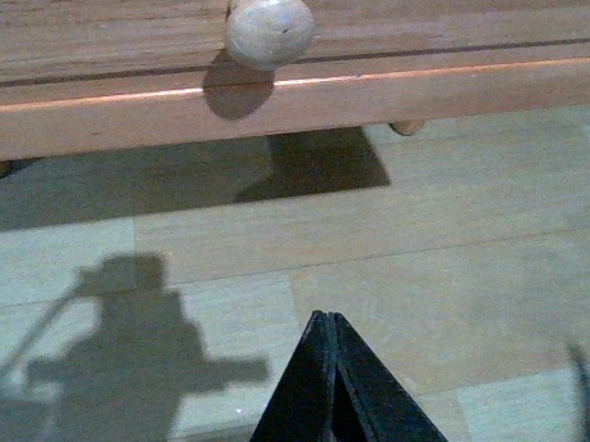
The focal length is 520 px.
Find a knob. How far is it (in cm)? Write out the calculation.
Position in the image: (269, 23)
Endpoints: (226, 21), (314, 21)
Apparent span = 314 - 226 = 88 px
Actual span ≈ 2.5 cm
Distance = focal length · actual span / apparent span = 520 · 2.5 / 88 = 14.8 cm
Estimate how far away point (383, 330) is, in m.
0.47
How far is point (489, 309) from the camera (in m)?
0.50
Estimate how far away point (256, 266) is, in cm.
49.9
